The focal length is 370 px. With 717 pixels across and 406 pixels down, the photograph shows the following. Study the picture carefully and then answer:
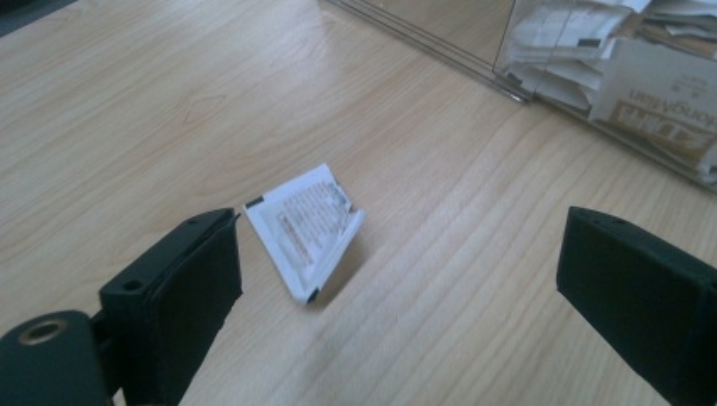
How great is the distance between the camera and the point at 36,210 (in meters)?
0.20

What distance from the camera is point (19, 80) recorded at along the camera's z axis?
0.833 ft

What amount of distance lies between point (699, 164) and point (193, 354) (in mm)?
230

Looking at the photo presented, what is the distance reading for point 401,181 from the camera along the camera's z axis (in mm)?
198

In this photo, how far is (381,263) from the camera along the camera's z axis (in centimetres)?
17.6

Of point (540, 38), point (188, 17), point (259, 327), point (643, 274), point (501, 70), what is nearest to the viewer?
point (643, 274)

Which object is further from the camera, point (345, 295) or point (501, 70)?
point (501, 70)

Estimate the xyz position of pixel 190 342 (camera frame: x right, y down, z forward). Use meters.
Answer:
(-0.033, 0.027, 0.071)

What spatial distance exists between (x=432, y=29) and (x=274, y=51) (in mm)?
112

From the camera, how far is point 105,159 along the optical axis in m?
0.21

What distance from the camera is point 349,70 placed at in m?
0.24

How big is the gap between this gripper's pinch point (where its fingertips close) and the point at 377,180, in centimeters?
8.8

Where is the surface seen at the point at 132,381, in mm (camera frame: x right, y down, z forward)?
(-38, 30, 61)

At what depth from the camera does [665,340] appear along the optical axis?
0.218ft

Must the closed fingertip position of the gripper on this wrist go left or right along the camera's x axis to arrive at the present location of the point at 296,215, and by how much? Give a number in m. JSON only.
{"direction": "left", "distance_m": 0.039}

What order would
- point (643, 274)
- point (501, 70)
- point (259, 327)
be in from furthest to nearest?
point (501, 70) > point (259, 327) > point (643, 274)

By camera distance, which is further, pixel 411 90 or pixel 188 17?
pixel 188 17

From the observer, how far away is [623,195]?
0.19 metres

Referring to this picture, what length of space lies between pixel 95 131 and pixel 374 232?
0.19 metres

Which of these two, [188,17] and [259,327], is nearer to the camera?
[259,327]

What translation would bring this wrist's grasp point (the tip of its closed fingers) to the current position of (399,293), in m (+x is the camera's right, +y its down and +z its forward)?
(0.009, 0.034, 0.054)

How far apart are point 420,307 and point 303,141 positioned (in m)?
0.11

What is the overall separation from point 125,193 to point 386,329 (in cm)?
15.9

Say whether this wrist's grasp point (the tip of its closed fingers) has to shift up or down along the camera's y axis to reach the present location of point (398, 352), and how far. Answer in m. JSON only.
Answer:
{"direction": "down", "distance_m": 0.056}

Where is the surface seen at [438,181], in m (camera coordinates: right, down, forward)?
(0.043, -0.011, 0.197)

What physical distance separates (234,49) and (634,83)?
0.24 metres

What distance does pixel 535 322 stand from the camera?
0.16 m
